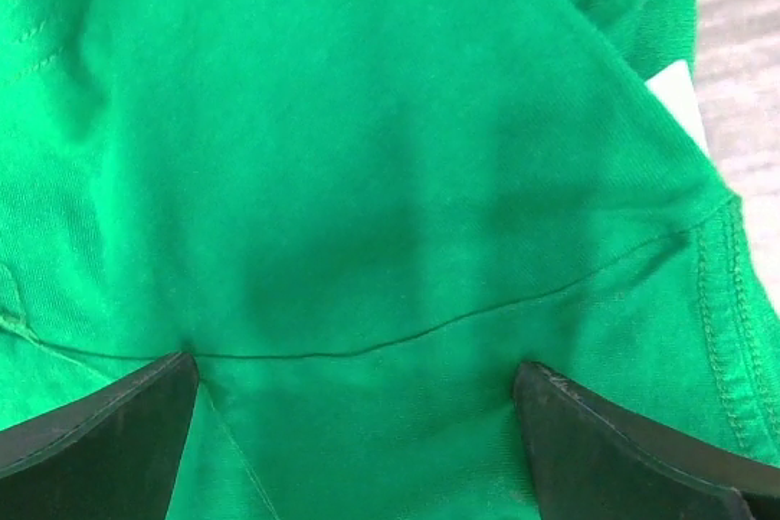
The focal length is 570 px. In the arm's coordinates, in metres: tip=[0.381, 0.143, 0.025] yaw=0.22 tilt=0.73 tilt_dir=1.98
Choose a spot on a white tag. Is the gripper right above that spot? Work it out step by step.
White tag: pixel (677, 98)
Going straight down, the gripper lands at: (356, 370)
Gap right in the image ~ 0.077 m
Gap up in the image ~ 0.070 m
Image right, in the arm's axes = (cos(yaw), sin(yaw)) = (cos(0.22), sin(0.22)) = (0.976, 0.218)
Image up, in the arm's axes = (-sin(yaw), cos(yaw)) = (-0.218, 0.976)
Move = gap right * image right + gap up * image up = 0.077 * (0.976, 0.218) + 0.070 * (-0.218, 0.976) = (0.060, 0.085) m
Goal = tip + move = (0.381, 0.143) + (0.060, 0.085) = (0.441, 0.228) m
Length of the move = sqrt(0.060**2 + 0.085**2) = 0.104 m
Lined up (within 0.02 m)? 0.104 >= 0.02, so no
